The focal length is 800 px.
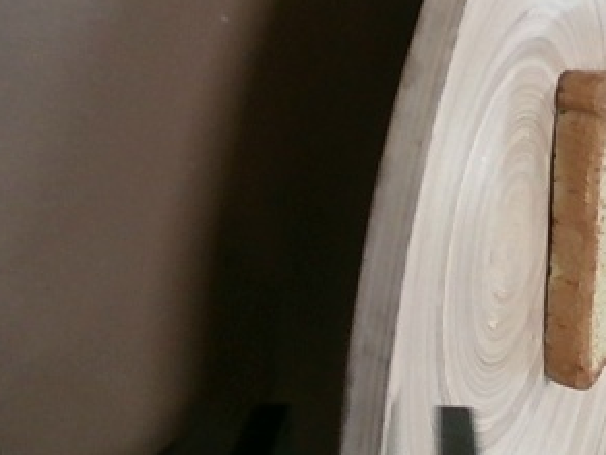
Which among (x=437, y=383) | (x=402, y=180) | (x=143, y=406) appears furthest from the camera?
(x=437, y=383)

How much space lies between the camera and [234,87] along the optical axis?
0.459 ft

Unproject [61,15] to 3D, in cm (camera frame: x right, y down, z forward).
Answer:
(-3.2, -2.8, 10.8)

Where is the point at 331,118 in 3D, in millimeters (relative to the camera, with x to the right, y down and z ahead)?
(6, -23, 167)

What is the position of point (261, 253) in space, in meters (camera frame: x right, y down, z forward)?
(-0.007, 0.005, 0.154)

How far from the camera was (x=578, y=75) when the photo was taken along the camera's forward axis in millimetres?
256

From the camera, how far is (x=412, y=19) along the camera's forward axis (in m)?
0.191

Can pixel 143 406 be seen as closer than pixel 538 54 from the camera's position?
Yes

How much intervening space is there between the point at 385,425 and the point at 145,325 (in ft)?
0.138

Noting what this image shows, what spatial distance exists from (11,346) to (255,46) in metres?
0.064

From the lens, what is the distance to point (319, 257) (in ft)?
0.562

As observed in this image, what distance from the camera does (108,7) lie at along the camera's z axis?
0.376 ft

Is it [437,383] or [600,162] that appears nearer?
[437,383]

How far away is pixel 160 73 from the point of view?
0.125m

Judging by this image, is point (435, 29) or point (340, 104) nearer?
point (435, 29)

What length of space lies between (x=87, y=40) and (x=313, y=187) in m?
0.064

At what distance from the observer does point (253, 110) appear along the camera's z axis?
0.145m

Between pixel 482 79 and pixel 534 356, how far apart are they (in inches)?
5.45

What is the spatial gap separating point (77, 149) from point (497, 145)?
0.140 meters

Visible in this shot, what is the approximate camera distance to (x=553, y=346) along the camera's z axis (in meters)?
0.294

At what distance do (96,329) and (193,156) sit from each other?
3.1cm

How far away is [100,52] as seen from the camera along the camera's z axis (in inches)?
4.53

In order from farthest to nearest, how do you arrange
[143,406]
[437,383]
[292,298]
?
[437,383], [292,298], [143,406]
